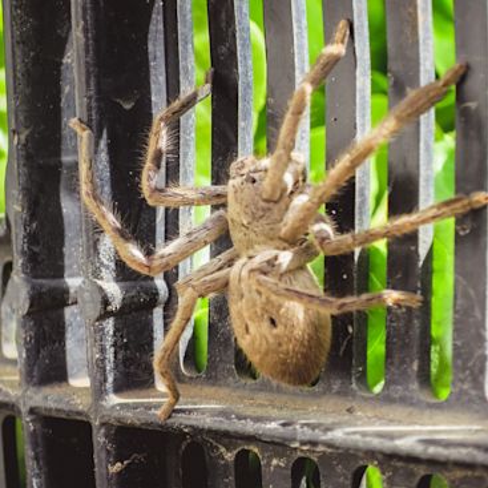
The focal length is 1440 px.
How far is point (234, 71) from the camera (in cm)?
33.6
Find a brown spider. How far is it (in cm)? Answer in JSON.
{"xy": [266, 232], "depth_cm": 33.2}
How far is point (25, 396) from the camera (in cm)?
34.8
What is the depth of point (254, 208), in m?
0.33
